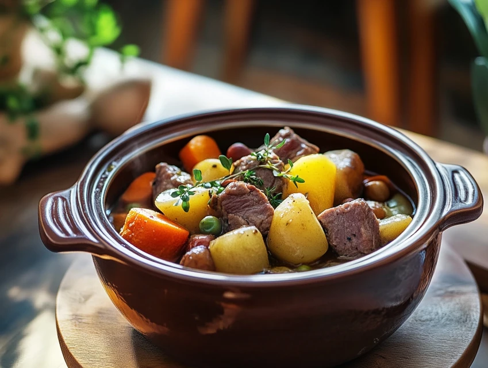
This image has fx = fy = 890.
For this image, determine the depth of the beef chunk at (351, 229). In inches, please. 17.0
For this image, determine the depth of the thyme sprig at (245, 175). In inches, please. 18.0
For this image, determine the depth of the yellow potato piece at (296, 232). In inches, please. 16.9
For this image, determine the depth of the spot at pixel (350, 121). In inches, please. 20.3
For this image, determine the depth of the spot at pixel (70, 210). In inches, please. 16.9
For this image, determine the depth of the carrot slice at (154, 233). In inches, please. 16.9
